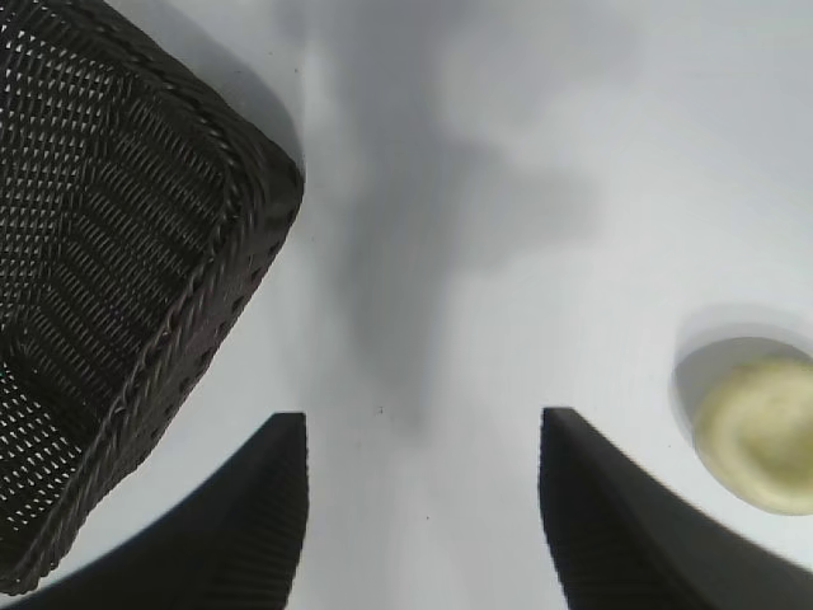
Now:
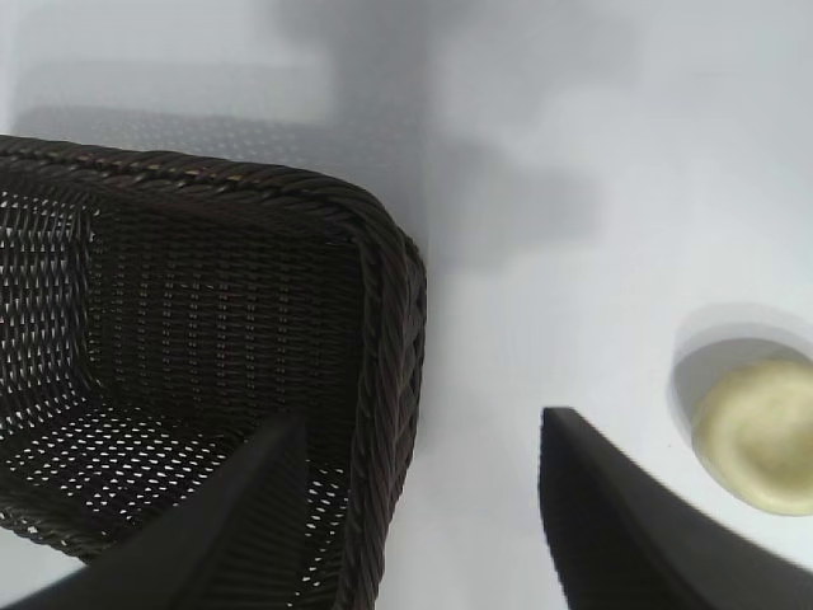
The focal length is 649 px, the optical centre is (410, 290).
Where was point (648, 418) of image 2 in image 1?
[649, 418]
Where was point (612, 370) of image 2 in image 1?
[613, 370]
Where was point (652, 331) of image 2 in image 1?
[652, 330]
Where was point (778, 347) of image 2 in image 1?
[778, 346]
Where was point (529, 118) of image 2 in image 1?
[528, 119]
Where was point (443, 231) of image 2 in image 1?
[443, 232]
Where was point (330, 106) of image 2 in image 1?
[329, 107]
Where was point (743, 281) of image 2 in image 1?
[743, 280]
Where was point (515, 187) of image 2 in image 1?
[514, 187]
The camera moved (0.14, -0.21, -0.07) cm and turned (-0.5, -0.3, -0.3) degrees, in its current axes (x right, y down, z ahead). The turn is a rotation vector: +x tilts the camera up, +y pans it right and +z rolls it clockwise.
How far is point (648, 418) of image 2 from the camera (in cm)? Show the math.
Match in image 1: (649, 418)
Lens distortion: small
With the camera's turn undone = (649, 418) rotated by (0.5, 0.3, 0.3) degrees = (652, 414)
Parallax in x = 652 − 648 = 4 px, too small to triangulate
Depth by eye ≈ 29.7 cm
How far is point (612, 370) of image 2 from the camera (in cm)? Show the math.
Match in image 1: (613, 370)
Lens distortion: small
With the camera's turn undone = (613, 370) rotated by (0.5, 0.3, 0.3) degrees = (616, 365)
Parallax in y = 365 − 370 = -5 px, too small to triangulate
Depth by eye ≈ 30.2 cm
